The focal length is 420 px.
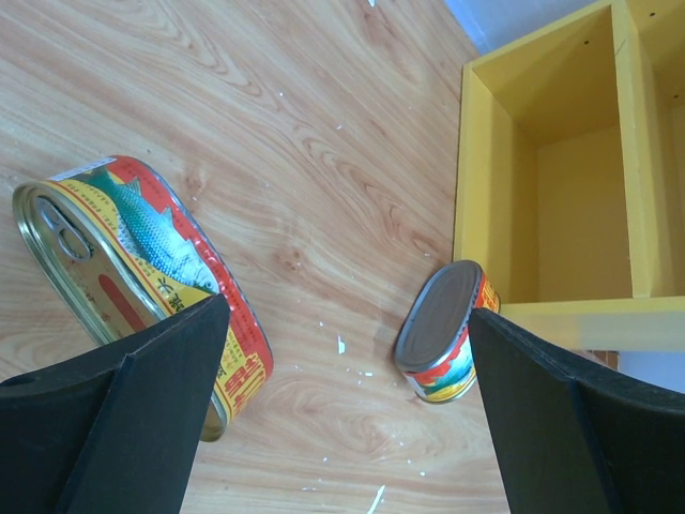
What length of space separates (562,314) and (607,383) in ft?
1.104

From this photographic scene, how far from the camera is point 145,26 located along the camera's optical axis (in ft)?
0.842

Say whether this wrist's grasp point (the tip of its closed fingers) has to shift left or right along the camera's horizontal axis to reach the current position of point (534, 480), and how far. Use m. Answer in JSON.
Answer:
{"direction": "right", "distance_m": 0.044}

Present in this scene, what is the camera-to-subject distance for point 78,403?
6.6cm

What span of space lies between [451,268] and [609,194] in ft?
1.100

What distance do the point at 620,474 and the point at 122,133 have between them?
0.269 metres

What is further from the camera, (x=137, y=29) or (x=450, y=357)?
(x=450, y=357)

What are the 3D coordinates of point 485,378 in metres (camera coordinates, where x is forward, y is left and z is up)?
(0.131, -0.043, -0.037)

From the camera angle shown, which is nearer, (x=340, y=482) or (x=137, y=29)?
(x=137, y=29)

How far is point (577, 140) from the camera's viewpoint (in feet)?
2.147

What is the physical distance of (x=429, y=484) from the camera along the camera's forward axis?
409mm

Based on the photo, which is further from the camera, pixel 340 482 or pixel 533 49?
pixel 533 49

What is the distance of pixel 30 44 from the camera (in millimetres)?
212

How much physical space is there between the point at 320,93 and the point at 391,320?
214mm

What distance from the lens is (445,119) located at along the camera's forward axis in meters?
0.516

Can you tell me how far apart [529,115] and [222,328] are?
623mm

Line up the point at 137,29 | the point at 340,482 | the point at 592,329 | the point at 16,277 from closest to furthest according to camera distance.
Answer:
the point at 16,277 → the point at 137,29 → the point at 340,482 → the point at 592,329

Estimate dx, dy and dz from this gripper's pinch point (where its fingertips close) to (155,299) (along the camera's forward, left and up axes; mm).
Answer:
(26, 81, 2)

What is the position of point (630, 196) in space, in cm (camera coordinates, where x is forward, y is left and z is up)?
(37.8, -25.8, 5.9)

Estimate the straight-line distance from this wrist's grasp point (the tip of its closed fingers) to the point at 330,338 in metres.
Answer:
0.194

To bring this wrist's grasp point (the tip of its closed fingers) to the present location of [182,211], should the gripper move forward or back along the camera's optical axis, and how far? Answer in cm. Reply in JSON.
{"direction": "forward", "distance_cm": 4.8}

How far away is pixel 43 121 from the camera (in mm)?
212

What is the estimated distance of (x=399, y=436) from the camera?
0.385 meters

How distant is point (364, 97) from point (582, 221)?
40.5cm

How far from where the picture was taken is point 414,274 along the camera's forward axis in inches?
16.96

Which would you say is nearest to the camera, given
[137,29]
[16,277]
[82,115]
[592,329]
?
[16,277]

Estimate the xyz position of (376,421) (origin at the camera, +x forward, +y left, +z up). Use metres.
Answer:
(0.365, -0.024, -0.140)
